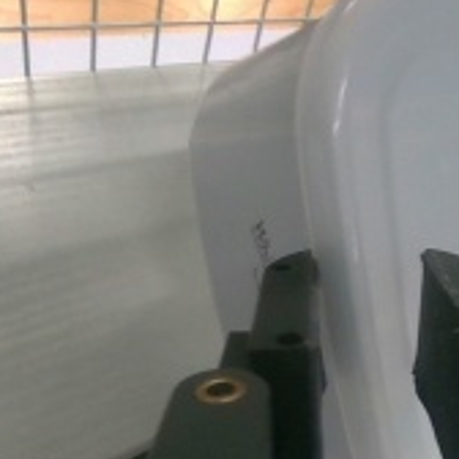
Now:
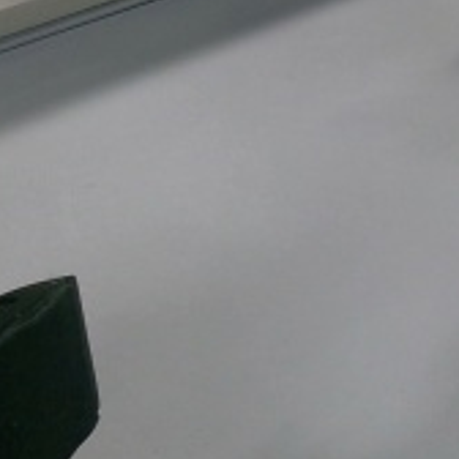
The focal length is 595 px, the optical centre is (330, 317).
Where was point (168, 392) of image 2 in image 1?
out of view
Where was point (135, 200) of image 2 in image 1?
out of view
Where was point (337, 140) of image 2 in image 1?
out of view
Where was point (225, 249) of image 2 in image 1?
out of view
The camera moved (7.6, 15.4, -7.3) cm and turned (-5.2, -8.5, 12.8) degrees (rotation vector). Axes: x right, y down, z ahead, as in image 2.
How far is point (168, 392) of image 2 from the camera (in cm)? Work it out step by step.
Match in image 1: out of view, so can't triangulate
Depth by eye: about 14.7 cm
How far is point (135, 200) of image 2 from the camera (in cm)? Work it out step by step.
Match in image 1: out of view, so can't triangulate
Depth by eye: about 18.4 cm
